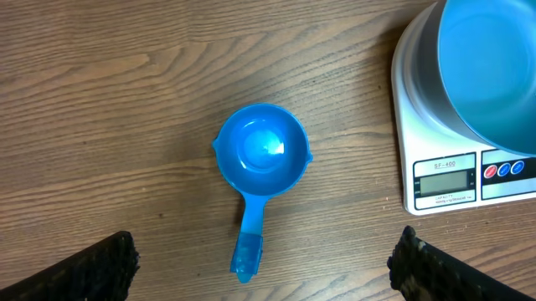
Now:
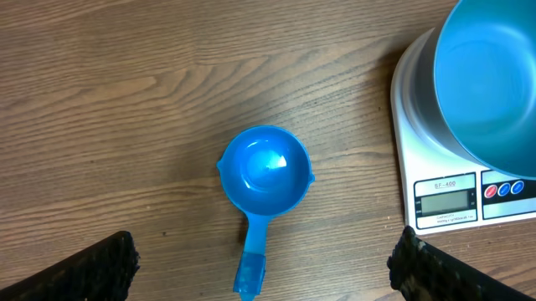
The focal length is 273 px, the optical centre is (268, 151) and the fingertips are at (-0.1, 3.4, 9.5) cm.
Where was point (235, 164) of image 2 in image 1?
[231, 145]
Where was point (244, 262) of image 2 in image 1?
[240, 243]
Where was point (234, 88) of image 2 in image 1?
[230, 65]
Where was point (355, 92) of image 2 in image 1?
[355, 70]
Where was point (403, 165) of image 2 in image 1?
[402, 145]
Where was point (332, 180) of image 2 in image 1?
[330, 160]
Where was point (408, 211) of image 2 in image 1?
[406, 191]
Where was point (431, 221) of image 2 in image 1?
[430, 201]
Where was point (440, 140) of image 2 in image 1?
[441, 120]
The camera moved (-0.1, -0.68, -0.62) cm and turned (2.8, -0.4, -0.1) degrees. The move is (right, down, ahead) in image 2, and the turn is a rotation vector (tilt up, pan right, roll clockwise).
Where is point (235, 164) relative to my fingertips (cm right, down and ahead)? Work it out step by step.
Same point in image 1: (231, 145)
Lens distortion: small
Without the rotation = (231, 145) rotated by (-2.8, 0.4, 0.1) degrees = (233, 158)
Parallax in y = 158 - 164 = -6 px, too small to triangulate
Estimated depth ~ 29.0 cm
Right of the camera = (x - centre x) * depth / focal length = (235 - 268) * 29.0 / 273 = -3.5 cm
Down from the camera = (y - centre y) * depth / focal length = (164 - 151) * 29.0 / 273 = 1.4 cm
From the fingertips = (right, down, depth) - fingertips = (-3.5, 1.4, 29.0) - (-0.1, 3.4, 9.5) = (-3.4, -2.0, 19.5) cm
Is that point where the fingertips would close? no
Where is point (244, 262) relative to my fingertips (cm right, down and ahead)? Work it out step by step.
Same point in image 1: (240, 243)
Lens distortion: small
Without the rotation = (240, 243) rotated by (-2.8, 0.4, 0.1) degrees = (241, 258)
Parallax in y = 258 - 262 = -4 px, too small to triangulate
Estimated depth ~ 25.7 cm
Right of the camera ~ -2.3 cm
Down from the camera ~ 10.6 cm
From the fingertips = (right, down, depth) - fingertips = (-2.3, 10.6, 25.7) - (-0.1, 3.4, 9.5) = (-2.2, 7.2, 16.2) cm
Is that point where the fingertips would close? no
